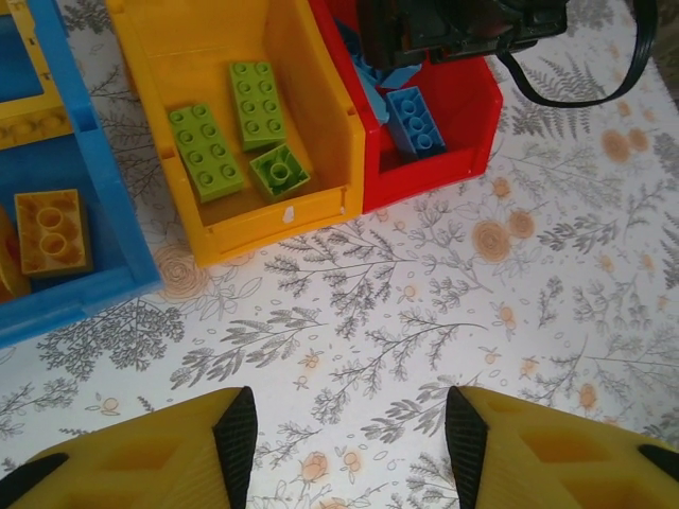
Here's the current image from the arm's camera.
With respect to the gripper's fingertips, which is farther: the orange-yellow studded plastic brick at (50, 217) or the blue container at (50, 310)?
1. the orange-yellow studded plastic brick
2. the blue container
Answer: 1.
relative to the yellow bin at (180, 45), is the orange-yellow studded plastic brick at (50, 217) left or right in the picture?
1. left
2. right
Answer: 1.
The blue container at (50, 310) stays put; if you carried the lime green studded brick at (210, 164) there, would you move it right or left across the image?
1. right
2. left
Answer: 2.
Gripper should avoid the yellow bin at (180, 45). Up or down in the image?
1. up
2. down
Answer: 2.
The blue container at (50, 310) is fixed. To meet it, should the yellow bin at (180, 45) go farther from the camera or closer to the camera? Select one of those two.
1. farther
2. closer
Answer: 2.
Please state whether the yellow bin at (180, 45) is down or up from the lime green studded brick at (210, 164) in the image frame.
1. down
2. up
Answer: 2.
